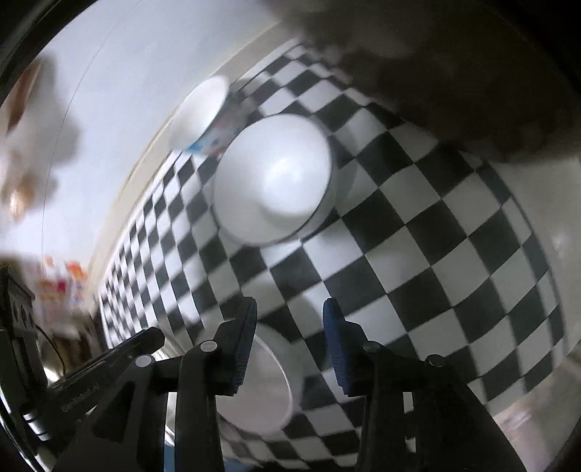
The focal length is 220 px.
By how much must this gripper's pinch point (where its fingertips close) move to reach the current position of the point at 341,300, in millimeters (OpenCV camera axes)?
(43, 12, 60)

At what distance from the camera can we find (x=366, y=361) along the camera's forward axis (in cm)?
6.8

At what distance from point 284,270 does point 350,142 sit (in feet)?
0.458

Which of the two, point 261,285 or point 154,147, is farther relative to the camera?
point 154,147

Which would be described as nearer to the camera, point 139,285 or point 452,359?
point 452,359

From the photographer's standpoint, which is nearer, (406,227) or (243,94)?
(406,227)

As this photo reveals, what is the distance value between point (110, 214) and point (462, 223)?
0.627 metres

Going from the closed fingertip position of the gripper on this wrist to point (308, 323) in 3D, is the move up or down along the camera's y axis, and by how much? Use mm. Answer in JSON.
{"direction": "down", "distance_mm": 37}

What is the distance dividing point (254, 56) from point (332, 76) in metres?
0.152

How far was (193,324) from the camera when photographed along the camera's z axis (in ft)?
0.927

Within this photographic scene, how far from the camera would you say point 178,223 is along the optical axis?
1.025ft

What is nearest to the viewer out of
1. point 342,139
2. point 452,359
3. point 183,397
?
point 183,397

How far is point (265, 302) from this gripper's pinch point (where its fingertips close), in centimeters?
10.3

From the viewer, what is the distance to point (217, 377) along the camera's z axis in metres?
0.063

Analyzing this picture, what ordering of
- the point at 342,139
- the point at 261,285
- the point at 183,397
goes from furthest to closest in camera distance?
the point at 261,285, the point at 342,139, the point at 183,397

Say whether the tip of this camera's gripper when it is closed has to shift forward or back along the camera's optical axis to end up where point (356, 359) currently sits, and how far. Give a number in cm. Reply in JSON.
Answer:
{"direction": "back", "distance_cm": 6.0}

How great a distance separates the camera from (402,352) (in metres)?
0.159

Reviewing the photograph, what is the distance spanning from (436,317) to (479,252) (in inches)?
2.56

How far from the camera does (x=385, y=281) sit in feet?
0.565

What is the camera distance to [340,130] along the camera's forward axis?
0.199 metres

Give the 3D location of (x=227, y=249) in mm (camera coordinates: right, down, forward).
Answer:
(-75, 5, 257)

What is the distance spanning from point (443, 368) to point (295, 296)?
0.529ft

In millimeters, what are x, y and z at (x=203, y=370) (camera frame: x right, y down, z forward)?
(-28, 40, 61)

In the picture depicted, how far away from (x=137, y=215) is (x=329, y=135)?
421mm

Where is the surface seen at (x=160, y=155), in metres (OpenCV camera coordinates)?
(-0.247, -0.171, 0.349)

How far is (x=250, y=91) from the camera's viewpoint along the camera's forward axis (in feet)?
0.866

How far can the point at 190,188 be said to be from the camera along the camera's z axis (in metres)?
0.304
